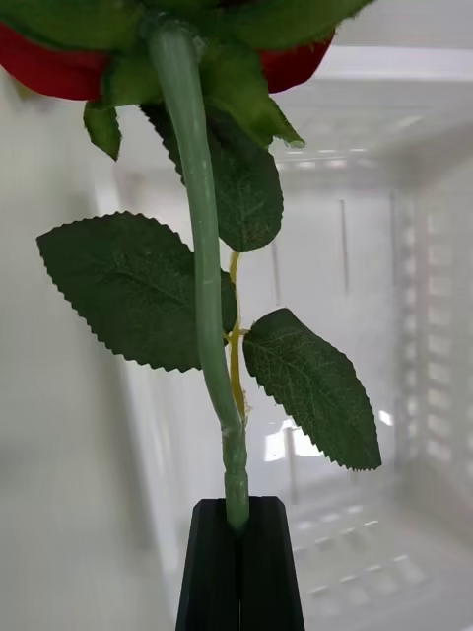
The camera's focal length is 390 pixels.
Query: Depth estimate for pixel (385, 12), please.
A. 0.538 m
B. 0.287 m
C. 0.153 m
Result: B. 0.287 m
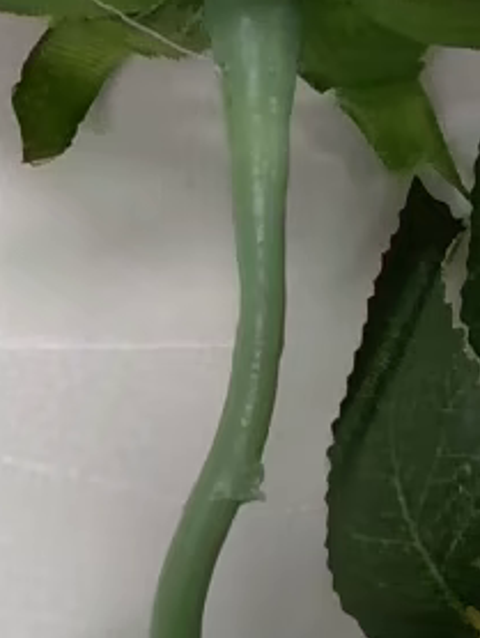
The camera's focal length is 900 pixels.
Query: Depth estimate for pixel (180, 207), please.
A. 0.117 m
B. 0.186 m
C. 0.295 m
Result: A. 0.117 m
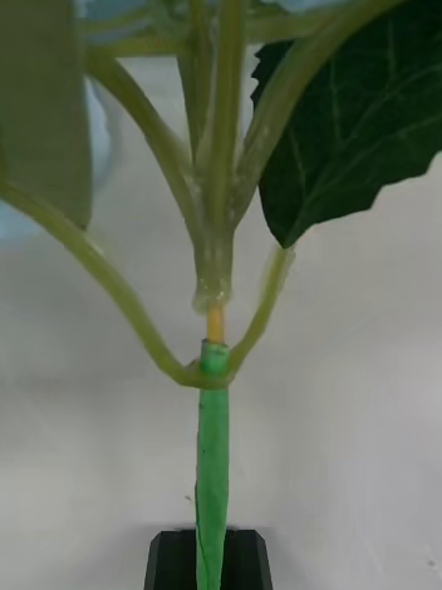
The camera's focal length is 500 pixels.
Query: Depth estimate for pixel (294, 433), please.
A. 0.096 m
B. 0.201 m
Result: A. 0.096 m
